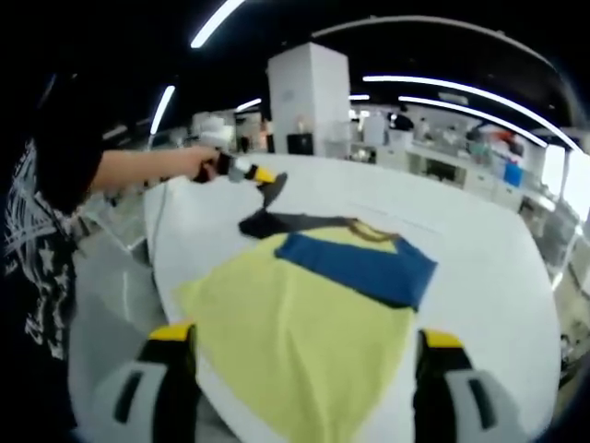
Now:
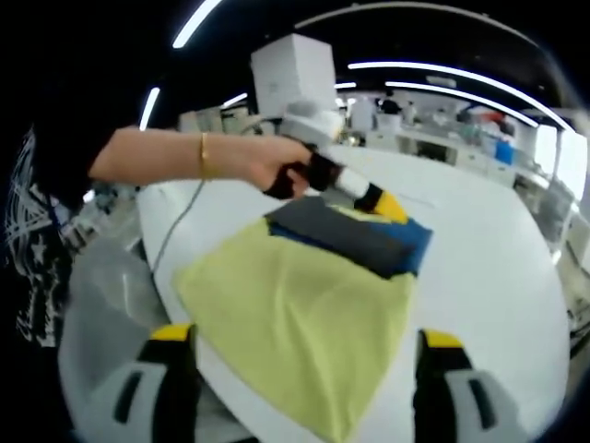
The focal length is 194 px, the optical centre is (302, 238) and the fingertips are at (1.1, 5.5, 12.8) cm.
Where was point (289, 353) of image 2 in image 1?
[287, 375]
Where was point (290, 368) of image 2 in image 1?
[288, 390]
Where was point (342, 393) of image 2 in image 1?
[336, 419]
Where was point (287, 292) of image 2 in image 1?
[288, 317]
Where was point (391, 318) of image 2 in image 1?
[388, 350]
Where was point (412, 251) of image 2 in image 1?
[415, 283]
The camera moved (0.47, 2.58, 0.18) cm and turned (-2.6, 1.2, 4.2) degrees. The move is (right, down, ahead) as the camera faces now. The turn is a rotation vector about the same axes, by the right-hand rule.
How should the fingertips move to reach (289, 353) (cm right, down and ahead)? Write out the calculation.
Same point in image 1: (287, 375)
Lens distortion: too large to triangulate
Estimated depth ≈ 18.9 cm
Right of the camera ≈ -1.5 cm
Down from the camera ≈ 12.9 cm
From the fingertips = (right, down, depth) - fingertips = (-1.5, 12.9, 18.9) - (1.1, 5.5, 12.8) = (-2.6, 7.4, 6.1) cm
Between the fingers? no
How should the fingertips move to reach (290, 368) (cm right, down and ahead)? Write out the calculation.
Same point in image 1: (288, 390)
Lens distortion: too large to triangulate
Estimated depth ≈ 17.3 cm
Right of the camera ≈ -1.2 cm
Down from the camera ≈ 13.9 cm
From the fingertips = (right, down, depth) - fingertips = (-1.2, 13.9, 17.3) - (1.1, 5.5, 12.8) = (-2.3, 8.4, 4.5) cm
Between the fingers? no
